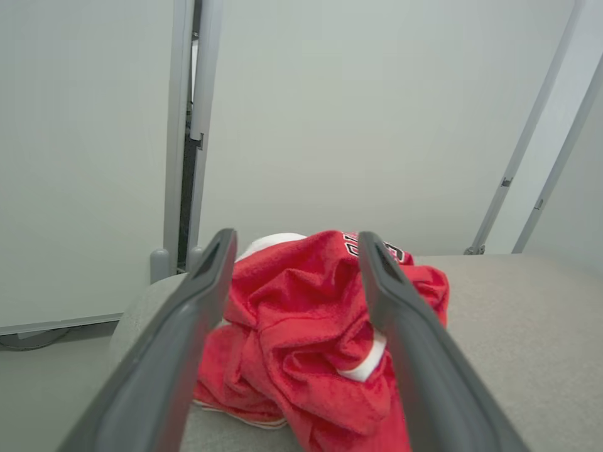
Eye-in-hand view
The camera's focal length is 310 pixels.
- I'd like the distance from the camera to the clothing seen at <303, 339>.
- 0.18 meters.
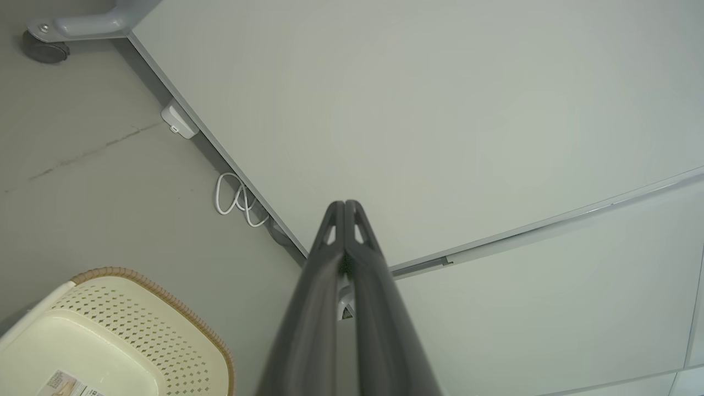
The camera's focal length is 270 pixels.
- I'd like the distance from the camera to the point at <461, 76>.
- 0.60 meters.
